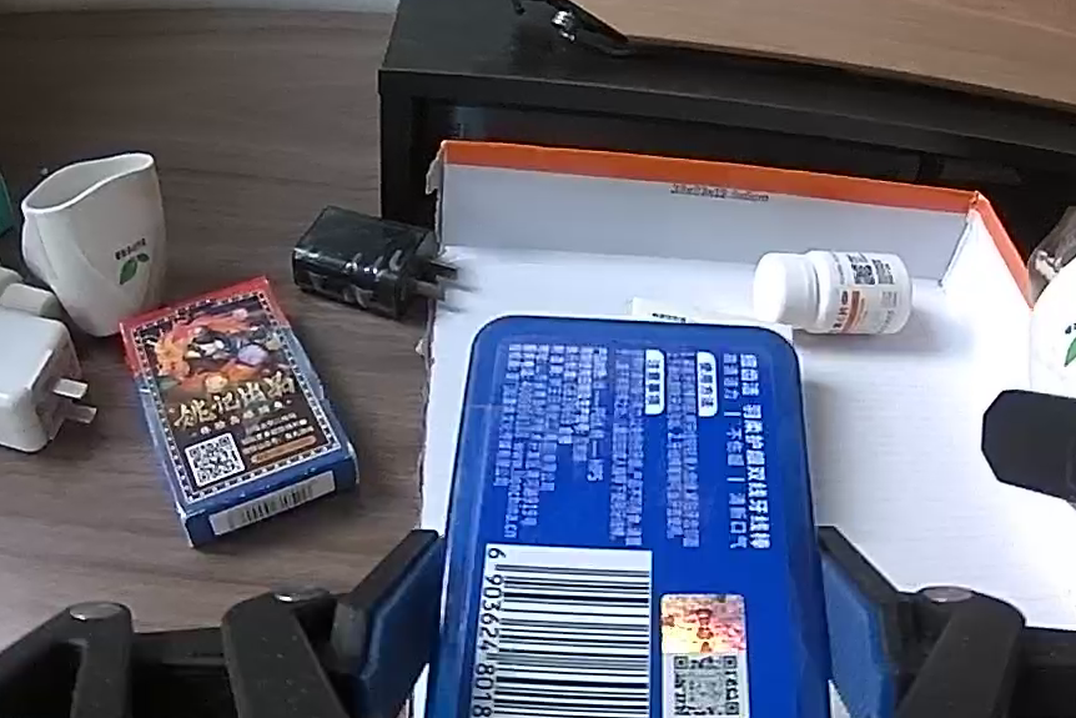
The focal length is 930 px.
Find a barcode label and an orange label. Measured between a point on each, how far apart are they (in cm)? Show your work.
Barcode label: at (566, 663), depth ≈ 11.9 cm
Orange label: at (836, 291), depth ≈ 33.9 cm
Offset in the image plane ≈ 10.5 cm
Depth offset = 33.9 - 11.9 = 22.0 cm
Distance = √(offset in the image plane² + depth offset²) = √(10.5² + 22.0²) = 24.4 cm
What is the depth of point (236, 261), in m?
0.34
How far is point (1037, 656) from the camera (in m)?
0.09
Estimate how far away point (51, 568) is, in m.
0.24
